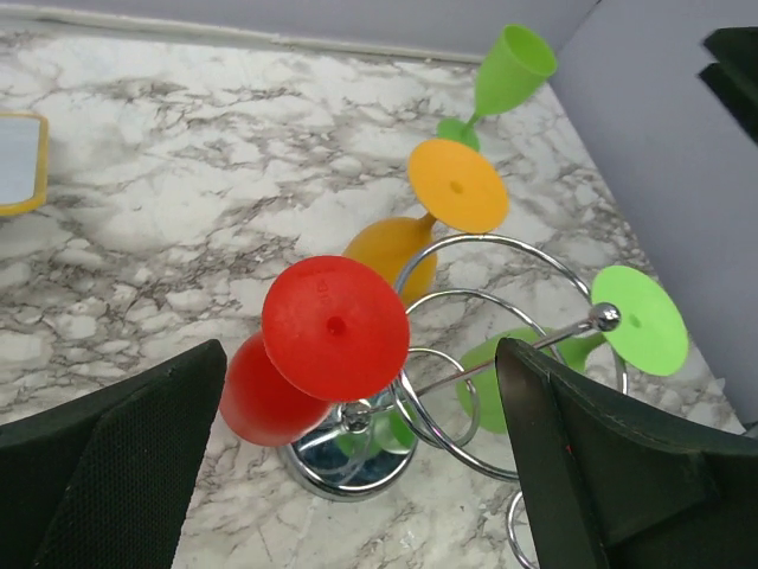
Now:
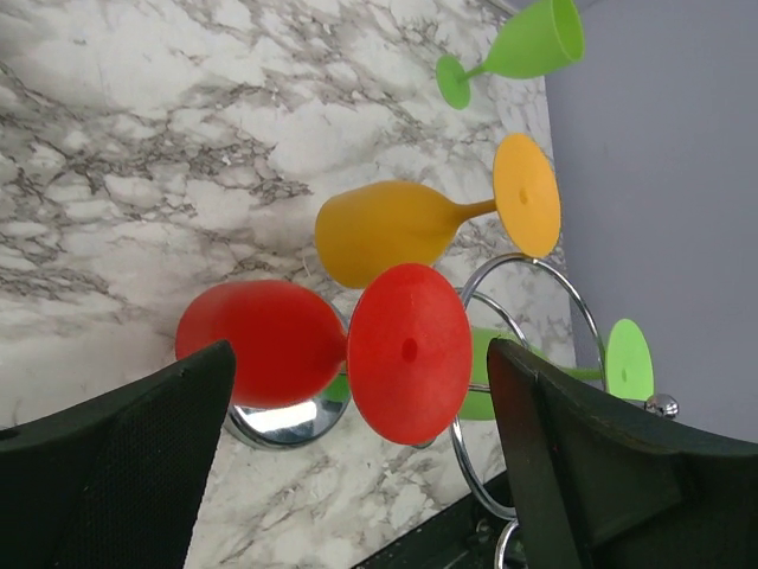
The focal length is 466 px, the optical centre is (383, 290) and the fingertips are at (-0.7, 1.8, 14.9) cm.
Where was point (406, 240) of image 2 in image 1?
[386, 263]
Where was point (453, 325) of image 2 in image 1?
[375, 300]
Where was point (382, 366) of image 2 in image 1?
[309, 343]
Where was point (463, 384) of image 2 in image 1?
[401, 348]
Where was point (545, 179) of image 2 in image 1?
[479, 167]
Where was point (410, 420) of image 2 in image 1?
[346, 383]
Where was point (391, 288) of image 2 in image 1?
[302, 278]
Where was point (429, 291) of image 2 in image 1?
[343, 275]
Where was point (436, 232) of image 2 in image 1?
[408, 249]
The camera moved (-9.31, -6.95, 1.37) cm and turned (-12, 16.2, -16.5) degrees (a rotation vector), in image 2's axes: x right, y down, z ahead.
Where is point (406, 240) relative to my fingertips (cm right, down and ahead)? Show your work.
Match in image 1: (386, 263)
Lens distortion: small
Corrected for the turn = (386, 263) rotated by (12, -16.2, 16.5) degrees = (273, 142)
Parallax in x = 273 - 406 = -133 px
Pixels from centre = 273 - 383 = -110 px
Depth = (focal length · move right - pixels from centre · move ahead) / parallax = (466 · (-9.31) - (-110) · 1.37) / (-133) = (-4338.46 - (-150.7)) / (-133) = -4187.76 / (-133) = 31.5 cm
Right of the camera = (x - centre x) · depth / focal length = (406 - 383) · 31.5 / 466 = 1.6 cm
Down from the camera = (y - centre y) · depth / focal length = (240 - 290) · 31.5 / 466 = -3.4 cm
Offset = (right, down, depth) - fingertips = (1.6, -3.4, 31.5) - (-0.7, 1.8, 14.9) = (2.3, -5.2, 16.6) cm
Would closing now pinch that exact spot? no
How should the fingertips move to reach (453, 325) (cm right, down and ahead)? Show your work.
Match in image 1: (375, 300)
Lens distortion: small
Corrected for the turn = (375, 300) rotated by (12, -16.2, 16.5) degrees = (251, 177)
Parallax in x = 251 - 453 = -202 px
Pixels from centre = 251 - 383 = -132 px
Depth = (focal length · move right - pixels from centre · move ahead) / parallax = (466 · (-9.31) - (-132) · 1.37) / (-202) = (-4338.46 - (-180.84)) / (-202) = -4157.62 / (-202) = 20.6 cm
Right of the camera = (x - centre x) · depth / focal length = (453 - 383) · 20.6 / 466 = 3.1 cm
Down from the camera = (y - centre y) · depth / focal length = (325 - 290) · 20.6 / 466 = 1.5 cm
Offset = (right, down, depth) - fingertips = (3.1, 1.5, 20.6) - (-0.7, 1.8, 14.9) = (3.8, -0.3, 5.7) cm
Would closing now pinch that exact spot? no
